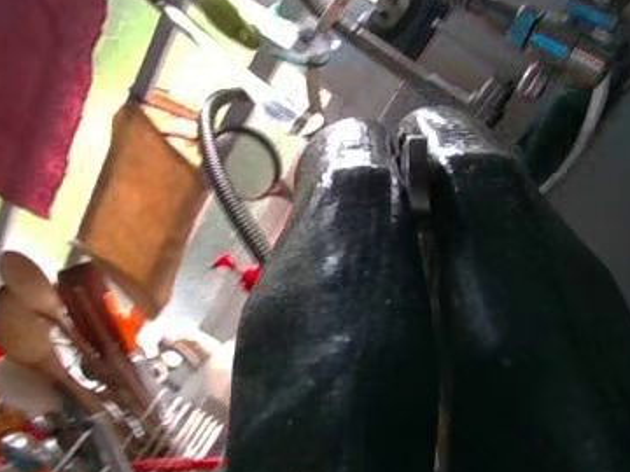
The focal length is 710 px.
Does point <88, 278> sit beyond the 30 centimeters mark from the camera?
Yep
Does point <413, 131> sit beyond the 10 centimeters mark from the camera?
Nope
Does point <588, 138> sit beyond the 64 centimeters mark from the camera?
Nope
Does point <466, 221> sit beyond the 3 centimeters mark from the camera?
Yep
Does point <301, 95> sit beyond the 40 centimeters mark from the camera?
Yep
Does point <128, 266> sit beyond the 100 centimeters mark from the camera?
Nope
